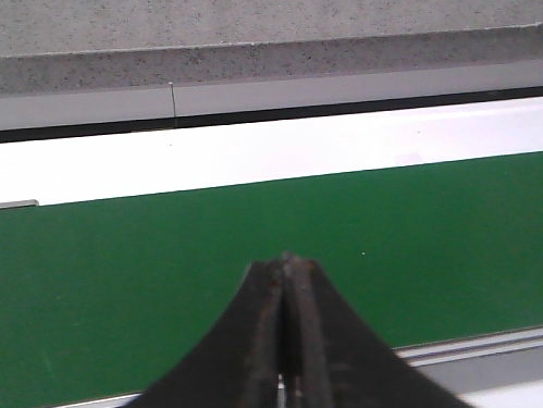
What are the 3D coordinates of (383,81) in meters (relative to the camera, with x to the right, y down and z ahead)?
(0.121, -0.132, 0.567)

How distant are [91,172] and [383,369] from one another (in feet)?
1.552

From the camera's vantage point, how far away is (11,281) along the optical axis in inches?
13.24

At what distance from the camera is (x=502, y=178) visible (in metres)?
0.409

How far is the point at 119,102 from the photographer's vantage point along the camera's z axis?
533 millimetres

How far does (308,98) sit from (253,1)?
120 mm

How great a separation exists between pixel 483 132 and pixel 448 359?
0.316 meters

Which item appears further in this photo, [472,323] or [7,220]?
[7,220]

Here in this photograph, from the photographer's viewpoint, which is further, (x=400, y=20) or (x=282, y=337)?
(x=400, y=20)

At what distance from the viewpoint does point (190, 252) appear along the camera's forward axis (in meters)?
0.354

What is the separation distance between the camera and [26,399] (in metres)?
0.284

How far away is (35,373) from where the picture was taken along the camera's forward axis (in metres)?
0.294

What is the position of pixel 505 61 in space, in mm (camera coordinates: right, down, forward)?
(252, -154, 568)

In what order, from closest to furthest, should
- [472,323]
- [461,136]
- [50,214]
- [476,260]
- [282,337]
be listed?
1. [282,337]
2. [472,323]
3. [476,260]
4. [50,214]
5. [461,136]

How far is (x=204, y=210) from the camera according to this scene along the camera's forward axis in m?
0.382

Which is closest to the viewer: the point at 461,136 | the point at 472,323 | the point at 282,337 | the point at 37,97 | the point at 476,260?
the point at 282,337

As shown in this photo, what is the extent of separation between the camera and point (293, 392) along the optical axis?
0.333 feet

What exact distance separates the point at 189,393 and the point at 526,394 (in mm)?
352

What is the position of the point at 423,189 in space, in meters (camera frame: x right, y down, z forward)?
(0.115, -0.011, 0.400)

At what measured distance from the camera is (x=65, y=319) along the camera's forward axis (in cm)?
31.8

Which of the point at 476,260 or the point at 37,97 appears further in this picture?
the point at 37,97

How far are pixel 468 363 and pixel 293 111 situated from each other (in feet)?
1.035

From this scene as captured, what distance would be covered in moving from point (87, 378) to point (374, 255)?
187 millimetres
